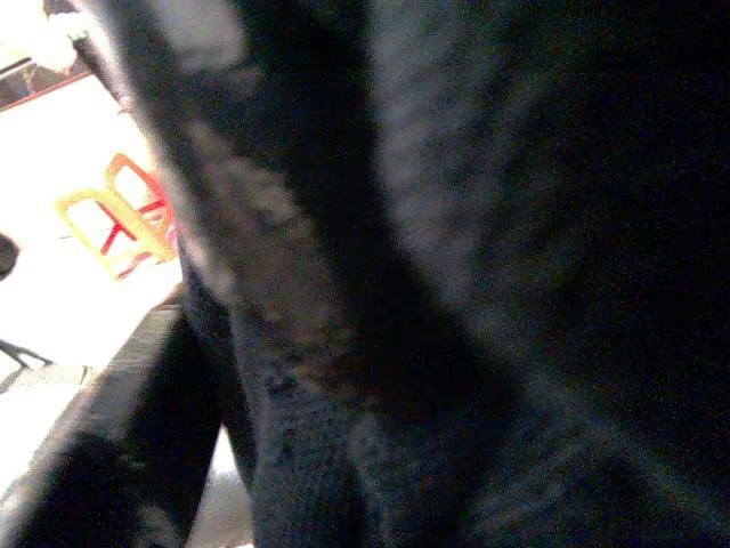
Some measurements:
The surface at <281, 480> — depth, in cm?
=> 5.9
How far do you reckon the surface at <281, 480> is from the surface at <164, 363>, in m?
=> 0.024
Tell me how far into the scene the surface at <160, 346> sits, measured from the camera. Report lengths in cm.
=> 6.9
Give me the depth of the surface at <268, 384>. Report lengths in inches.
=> 2.4
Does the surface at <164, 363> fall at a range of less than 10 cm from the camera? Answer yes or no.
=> yes
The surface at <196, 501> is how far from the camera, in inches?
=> 2.7
